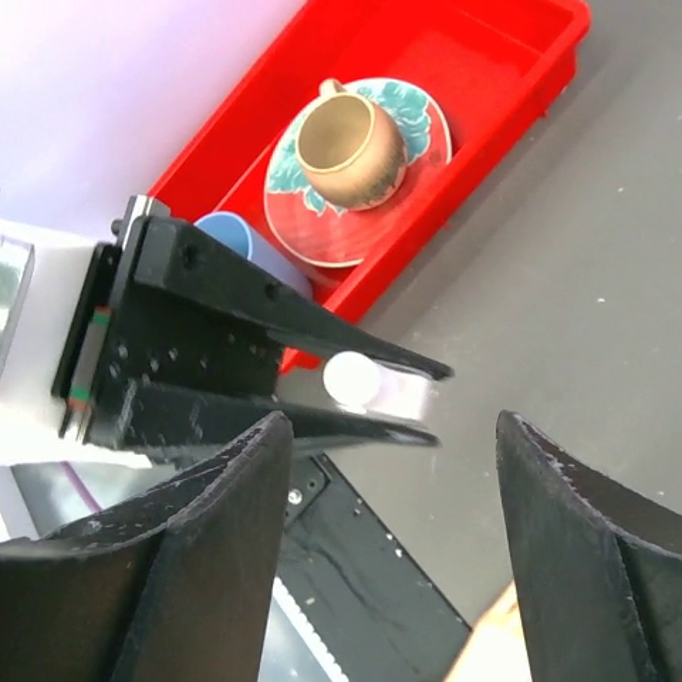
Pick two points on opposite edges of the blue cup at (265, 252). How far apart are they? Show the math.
Real size ≈ 12.0 cm
Endpoints: (207, 215), (307, 280)
Size in pixels = √((307 − 207)² + (280 − 215)²) = 119 px
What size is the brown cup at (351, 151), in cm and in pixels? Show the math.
Real size ≈ 10.9 cm
Endpoints: (302, 124), (401, 180)
Size in pixels = √((401 − 302)² + (180 − 124)²) = 114 px
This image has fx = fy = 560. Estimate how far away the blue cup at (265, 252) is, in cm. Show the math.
Depth = focal length × real size ÷ size in pixels = 560 × 12.0 ÷ 119 = 56.5 cm
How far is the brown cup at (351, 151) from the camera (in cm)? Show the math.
Depth = focal length × real size ÷ size in pixels = 560 × 10.9 ÷ 114 = 53.5 cm
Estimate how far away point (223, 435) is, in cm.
18.1
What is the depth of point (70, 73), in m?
0.531
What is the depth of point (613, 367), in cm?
47.7
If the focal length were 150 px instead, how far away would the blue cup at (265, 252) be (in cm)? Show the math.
Depth = focal length × real size ÷ size in pixels = 150 × 12.0 ÷ 119 = 15.1 cm
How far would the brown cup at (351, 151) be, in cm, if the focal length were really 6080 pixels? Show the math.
Depth = focal length × real size ÷ size in pixels = 6080 × 10.9 ÷ 114 = 581.3 cm
